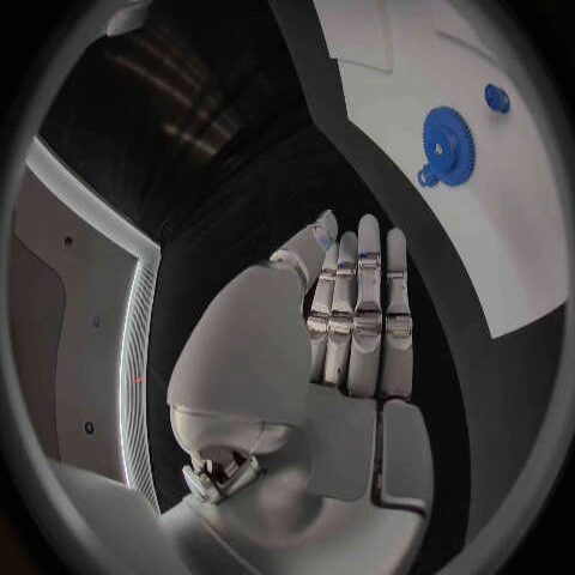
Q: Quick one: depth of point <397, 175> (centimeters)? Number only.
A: 20
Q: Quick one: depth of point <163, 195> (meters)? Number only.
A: 1.06
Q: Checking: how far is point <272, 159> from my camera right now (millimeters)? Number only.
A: 1051
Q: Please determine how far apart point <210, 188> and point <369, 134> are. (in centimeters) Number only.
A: 135
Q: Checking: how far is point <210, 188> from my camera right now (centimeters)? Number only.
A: 119
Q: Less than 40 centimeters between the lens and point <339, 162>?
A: No
